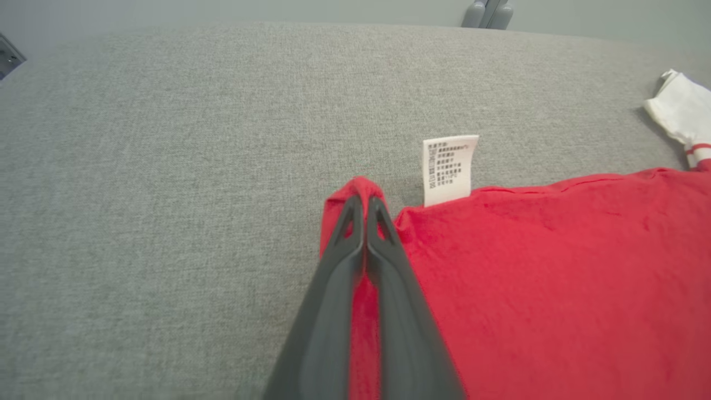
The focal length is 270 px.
| the surface at <305, 155> observed depth | 15.3 cm |
| the white care label @ <449, 166> observed depth | 12.9 cm |
| the surface at <626, 296> observed depth | 12.3 cm |
| the surface at <244, 358> observed depth | 10.4 cm |
| the surface at <170, 42> observed depth | 20.8 cm |
| the surface at <598, 304> observed depth | 12.0 cm |
| sensor-to-surface at <467, 326> distance | 11.2 cm |
| the surface at <633, 340> depth estimate | 11.4 cm |
